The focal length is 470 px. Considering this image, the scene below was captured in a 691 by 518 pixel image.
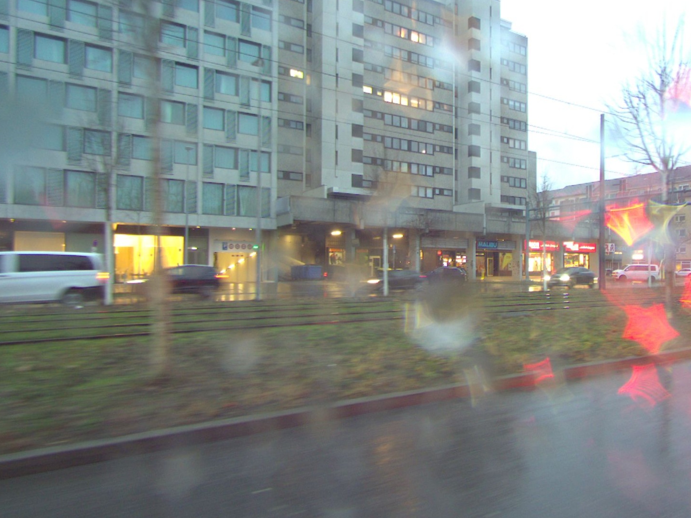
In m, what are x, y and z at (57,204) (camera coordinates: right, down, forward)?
(-18.89, -3.48, 31.87)

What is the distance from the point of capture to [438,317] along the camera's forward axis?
412 inches

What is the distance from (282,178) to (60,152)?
23.2 m

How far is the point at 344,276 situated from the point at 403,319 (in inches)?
1315

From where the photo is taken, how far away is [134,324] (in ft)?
30.2

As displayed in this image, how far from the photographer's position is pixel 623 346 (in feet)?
22.5

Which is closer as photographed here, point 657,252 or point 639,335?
point 639,335

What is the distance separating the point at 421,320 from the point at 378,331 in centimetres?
149

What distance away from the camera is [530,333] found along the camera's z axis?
317 inches

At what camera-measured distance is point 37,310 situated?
1195 centimetres

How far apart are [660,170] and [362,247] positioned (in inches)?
1581

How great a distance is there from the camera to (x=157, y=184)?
34.9m

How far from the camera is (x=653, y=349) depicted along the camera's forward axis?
6753 mm

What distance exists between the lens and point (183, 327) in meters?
8.84

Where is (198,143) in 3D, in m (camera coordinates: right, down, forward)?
(-11.02, -8.41, 36.04)

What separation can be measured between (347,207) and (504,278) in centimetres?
1752

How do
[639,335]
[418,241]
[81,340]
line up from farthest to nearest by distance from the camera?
[418,241] > [639,335] > [81,340]

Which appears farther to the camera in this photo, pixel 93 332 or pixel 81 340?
pixel 93 332

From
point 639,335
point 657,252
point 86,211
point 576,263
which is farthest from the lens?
point 576,263

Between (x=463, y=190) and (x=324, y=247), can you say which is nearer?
(x=324, y=247)

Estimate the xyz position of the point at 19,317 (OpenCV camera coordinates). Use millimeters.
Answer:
(-6961, 1197, 10434)

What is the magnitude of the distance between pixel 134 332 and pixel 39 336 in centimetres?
136

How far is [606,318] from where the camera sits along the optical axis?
1044 cm
